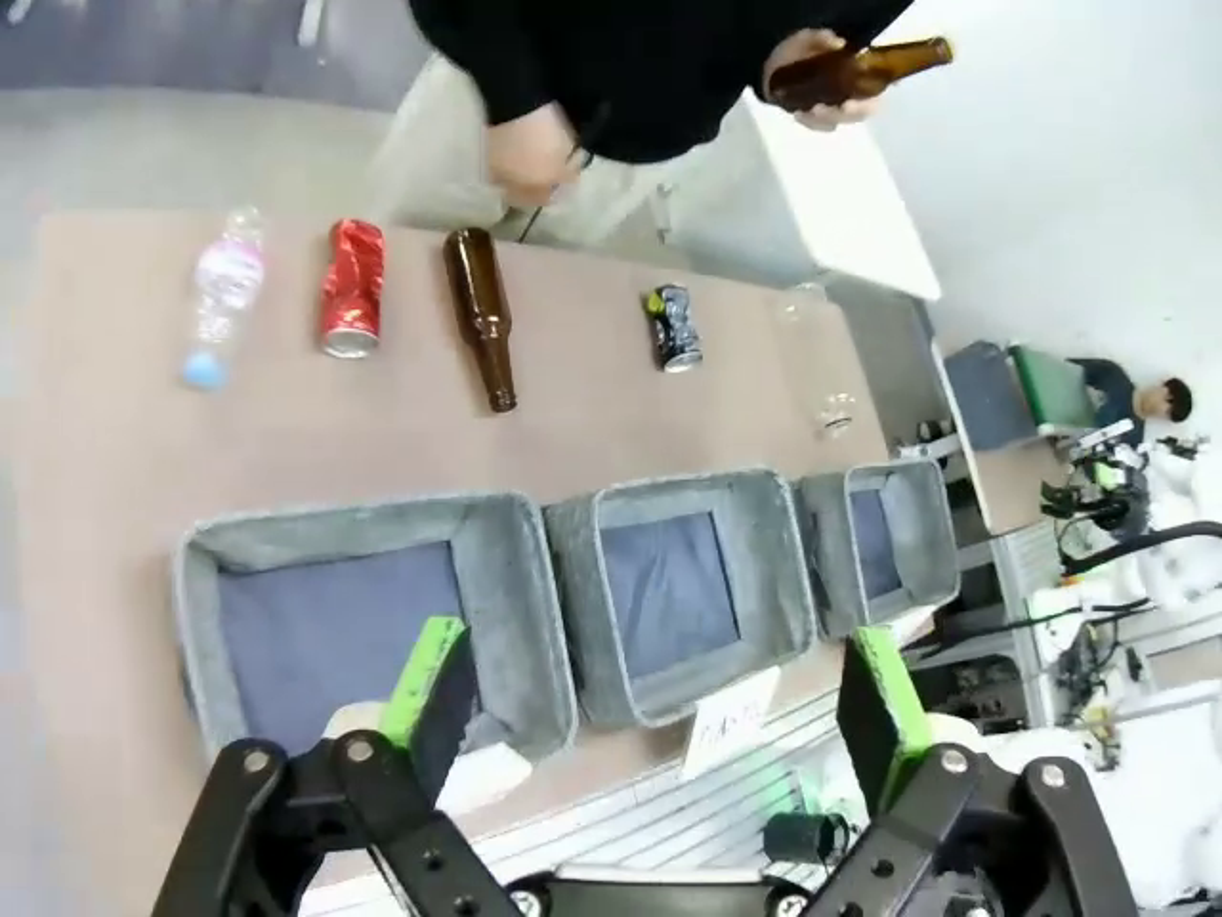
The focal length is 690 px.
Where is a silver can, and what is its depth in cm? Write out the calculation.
Position in the image: (669, 325)
Edges: (662, 285), (682, 371)
Size in pixels = √((682 - 662)² + (371 - 285)²) = 88 px
Physical size ≈ 11.1 cm
Distance from the camera = focal length · physical size / size in pixels = 690 · 11.1 / 88 = 87.0 cm
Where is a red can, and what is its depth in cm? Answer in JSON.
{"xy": [354, 287], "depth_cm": 57.8}
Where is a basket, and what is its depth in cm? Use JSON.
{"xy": [930, 537], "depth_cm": 101.9}
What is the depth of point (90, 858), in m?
0.348
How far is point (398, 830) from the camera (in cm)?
8.6
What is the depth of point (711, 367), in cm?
91.6
